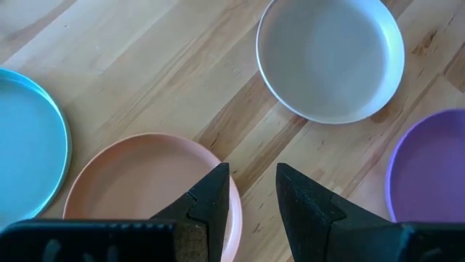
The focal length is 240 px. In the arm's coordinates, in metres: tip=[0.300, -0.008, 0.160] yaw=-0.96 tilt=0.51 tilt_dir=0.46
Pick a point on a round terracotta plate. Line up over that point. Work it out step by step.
Round terracotta plate: at (149, 167)
Spot straight below the gripper: (231, 171)
Error right in the image ≈ -0.094 m
Error up in the image ≈ 0.005 m
Image right, in the arm's axes = (cos(yaw), sin(yaw)) = (cos(-0.96), sin(-0.96)) = (0.574, -0.819)
Image up, in the arm's axes = (-sin(yaw), cos(yaw)) = (0.819, 0.574)
Move = error right × image right + error up × image up = -0.094 × (0.574, -0.819) + 0.005 × (0.819, 0.574) = (-0.050, 0.080) m
New position = tip + move = (0.300, -0.008) + (-0.050, 0.080) = (0.250, 0.072) m
Distance to move = √((-0.050)² + 0.080²) = 0.094 m
Lined up before the move (within 0.02 m)? 0.094 ≥ 0.02, so no
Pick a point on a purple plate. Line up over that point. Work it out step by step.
Purple plate: at (425, 179)
Spot straight below the gripper: (231, 171)
Error right in the image ≈ 0.244 m
Error up in the image ≈ -0.011 m
Image right, in the arm's axes = (cos(yaw), sin(yaw)) = (cos(-0.96), sin(-0.96)) = (0.574, -0.819)
Image up, in the arm's axes = (-sin(yaw), cos(yaw)) = (0.819, 0.574)
Move = error right × image right + error up × image up = 0.244 × (0.574, -0.819) + (-0.011) × (0.819, 0.574) = (0.131, -0.206) m
New position = tip + move = (0.300, -0.008) + (0.131, -0.206) = (0.431, -0.214) m
Distance to move = √(0.131² + (-0.206)²) = 0.244 m
Lined up before the move (within 0.02 m)? 0.244 ≥ 0.02, so no
